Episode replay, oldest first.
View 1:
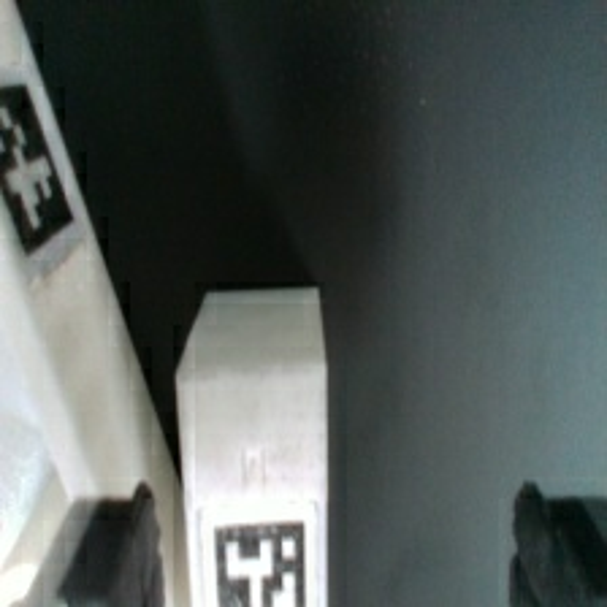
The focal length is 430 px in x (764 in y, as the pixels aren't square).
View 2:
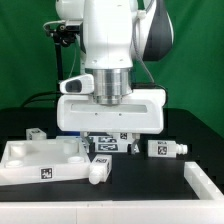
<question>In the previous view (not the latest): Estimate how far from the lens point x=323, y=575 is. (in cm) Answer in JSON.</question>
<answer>{"estimate_cm": 9.6}</answer>
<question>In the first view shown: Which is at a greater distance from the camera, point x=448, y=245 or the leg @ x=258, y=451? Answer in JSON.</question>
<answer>{"estimate": "point x=448, y=245"}</answer>
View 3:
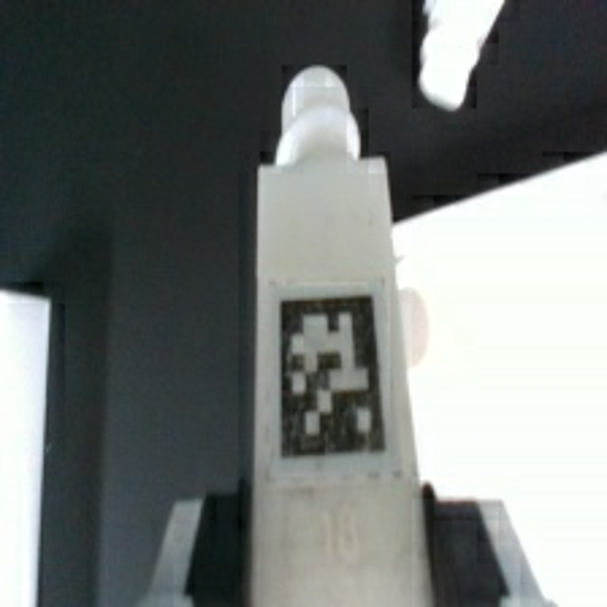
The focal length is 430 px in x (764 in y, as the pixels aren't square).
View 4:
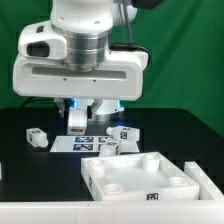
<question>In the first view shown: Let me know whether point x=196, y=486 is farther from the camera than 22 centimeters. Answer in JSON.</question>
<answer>{"estimate": false}</answer>
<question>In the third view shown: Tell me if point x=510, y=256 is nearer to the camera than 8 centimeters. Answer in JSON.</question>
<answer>{"estimate": false}</answer>
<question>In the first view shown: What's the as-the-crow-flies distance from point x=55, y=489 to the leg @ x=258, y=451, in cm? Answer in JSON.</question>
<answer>{"estimate_cm": 6.9}</answer>
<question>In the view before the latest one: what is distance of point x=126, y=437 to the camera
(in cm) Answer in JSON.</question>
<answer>{"estimate_cm": 21.2}</answer>
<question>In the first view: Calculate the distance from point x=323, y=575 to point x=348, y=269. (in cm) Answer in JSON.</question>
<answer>{"estimate_cm": 4.4}</answer>
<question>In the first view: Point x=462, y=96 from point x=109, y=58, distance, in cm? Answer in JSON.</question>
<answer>{"estimate_cm": 8.6}</answer>
